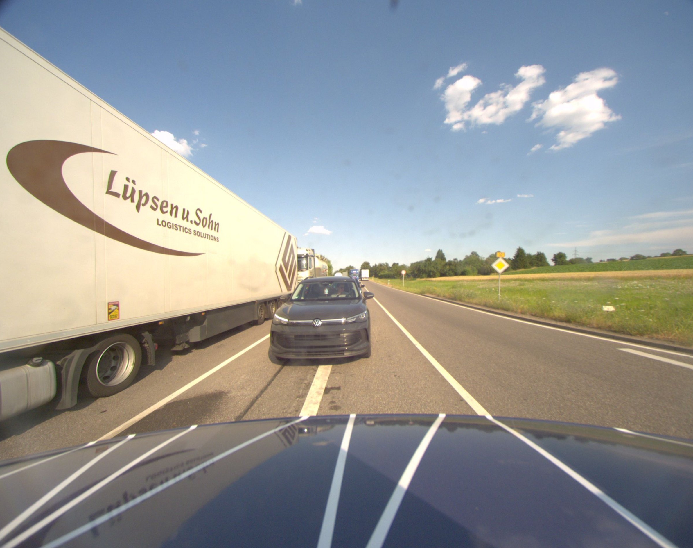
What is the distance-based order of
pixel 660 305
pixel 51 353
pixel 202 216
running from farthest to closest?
1. pixel 660 305
2. pixel 202 216
3. pixel 51 353

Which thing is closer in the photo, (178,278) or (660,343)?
(178,278)

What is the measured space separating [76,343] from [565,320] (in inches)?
437

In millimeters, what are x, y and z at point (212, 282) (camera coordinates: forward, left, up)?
(6261, 3126, -213)

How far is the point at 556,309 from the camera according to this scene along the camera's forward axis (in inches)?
390

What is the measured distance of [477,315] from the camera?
1091cm

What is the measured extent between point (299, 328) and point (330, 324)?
503mm

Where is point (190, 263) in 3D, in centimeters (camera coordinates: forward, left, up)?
(545, 315, 20)

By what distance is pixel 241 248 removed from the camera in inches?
309

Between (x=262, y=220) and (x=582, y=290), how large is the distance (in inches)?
723

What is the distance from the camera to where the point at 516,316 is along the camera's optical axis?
383 inches

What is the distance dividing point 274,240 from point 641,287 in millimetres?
21185

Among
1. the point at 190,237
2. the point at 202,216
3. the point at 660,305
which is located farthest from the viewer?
the point at 660,305

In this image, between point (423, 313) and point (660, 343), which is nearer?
point (660, 343)

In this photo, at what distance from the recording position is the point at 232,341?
750cm

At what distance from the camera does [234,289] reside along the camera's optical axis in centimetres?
734

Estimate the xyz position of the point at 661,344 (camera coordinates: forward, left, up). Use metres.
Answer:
(5.43, -6.73, -1.51)

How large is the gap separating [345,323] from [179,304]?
10.6ft

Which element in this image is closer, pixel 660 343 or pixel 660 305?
pixel 660 343

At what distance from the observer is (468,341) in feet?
21.9

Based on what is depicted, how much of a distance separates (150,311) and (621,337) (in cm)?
990

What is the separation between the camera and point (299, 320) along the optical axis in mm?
4581

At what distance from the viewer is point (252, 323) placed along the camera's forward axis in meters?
8.70
